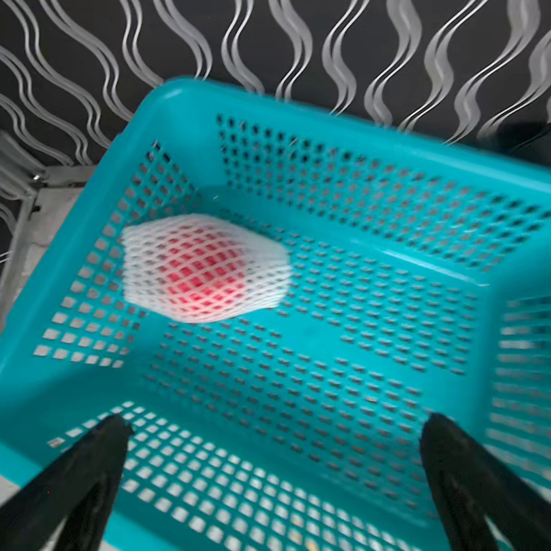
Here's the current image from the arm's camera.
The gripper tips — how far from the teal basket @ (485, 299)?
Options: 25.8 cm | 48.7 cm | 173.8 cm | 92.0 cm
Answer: 25.8 cm
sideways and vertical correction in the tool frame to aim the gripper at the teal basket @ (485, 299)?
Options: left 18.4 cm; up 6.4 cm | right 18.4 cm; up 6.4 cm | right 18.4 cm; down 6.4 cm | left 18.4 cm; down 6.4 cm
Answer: right 18.4 cm; down 6.4 cm
